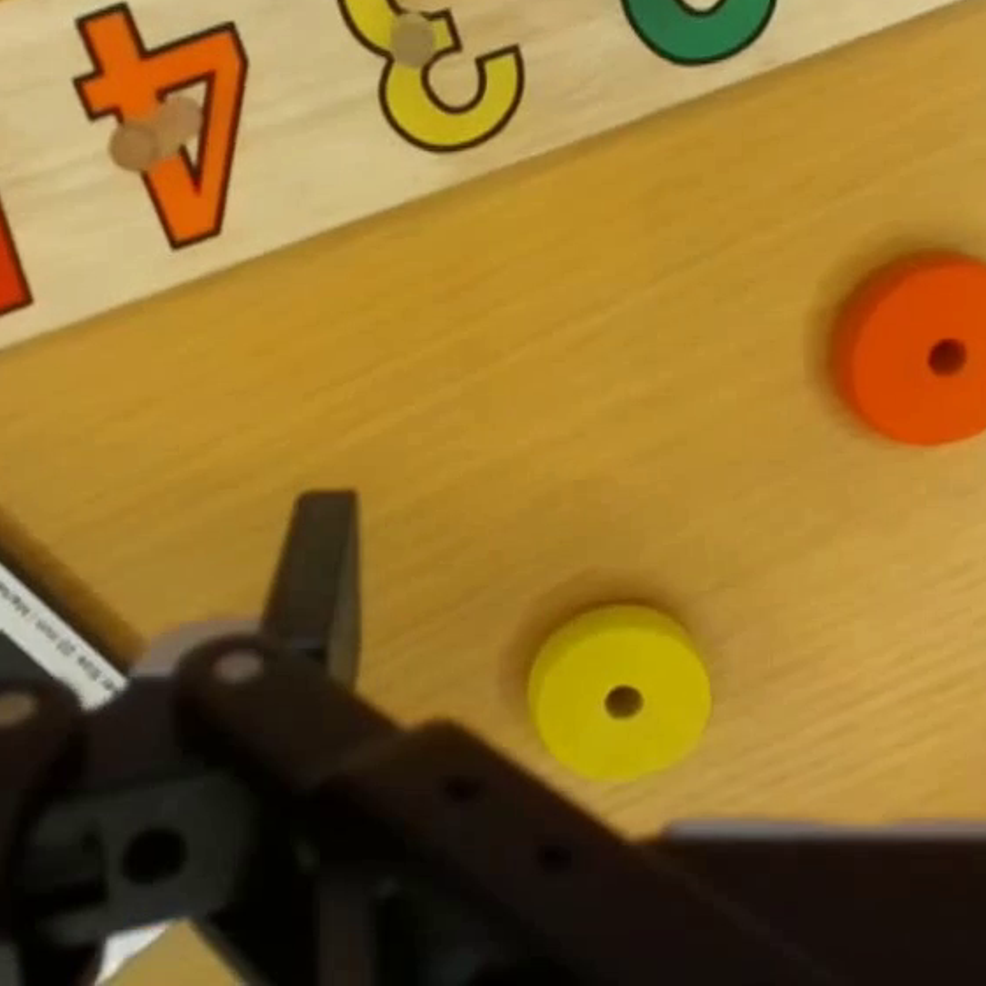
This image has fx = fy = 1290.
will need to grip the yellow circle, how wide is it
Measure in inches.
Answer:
1.4 inches.
